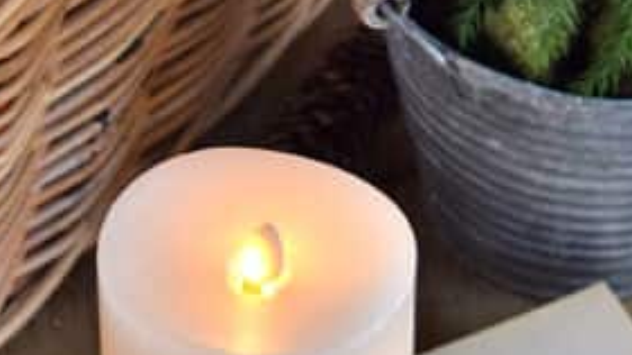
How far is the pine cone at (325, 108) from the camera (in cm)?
97.1
